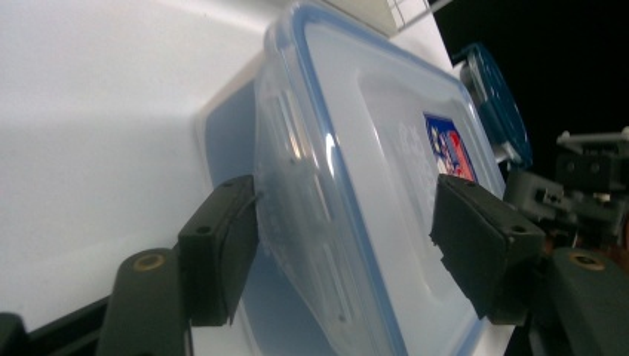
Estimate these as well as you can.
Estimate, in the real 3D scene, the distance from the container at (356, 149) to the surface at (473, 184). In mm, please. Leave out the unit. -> 34
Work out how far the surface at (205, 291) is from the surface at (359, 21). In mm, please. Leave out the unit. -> 290
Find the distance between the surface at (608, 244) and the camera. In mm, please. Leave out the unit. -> 224
